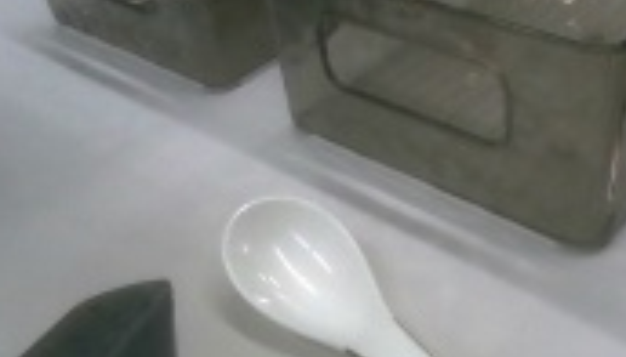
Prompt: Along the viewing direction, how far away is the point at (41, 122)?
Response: approx. 38.6 centimetres

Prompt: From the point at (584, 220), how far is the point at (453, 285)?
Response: approx. 4.8 centimetres

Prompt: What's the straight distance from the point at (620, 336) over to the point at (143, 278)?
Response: approx. 16.4 centimetres

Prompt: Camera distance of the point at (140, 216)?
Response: approx. 31.6 centimetres

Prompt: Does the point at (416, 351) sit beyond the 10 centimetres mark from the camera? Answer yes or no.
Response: yes

